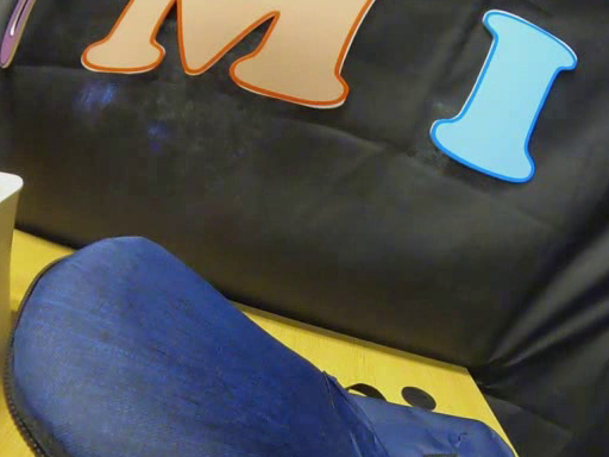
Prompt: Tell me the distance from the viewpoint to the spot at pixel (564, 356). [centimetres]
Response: 54.6 cm.

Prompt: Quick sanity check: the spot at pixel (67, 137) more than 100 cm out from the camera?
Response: Nope.

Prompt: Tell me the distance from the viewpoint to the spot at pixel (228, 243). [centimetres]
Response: 52.5 cm.

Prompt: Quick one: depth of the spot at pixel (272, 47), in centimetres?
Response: 44.6 cm.

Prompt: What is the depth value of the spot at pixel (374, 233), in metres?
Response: 0.512 m.

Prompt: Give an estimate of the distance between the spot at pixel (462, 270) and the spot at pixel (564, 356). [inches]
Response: 12.3 in.

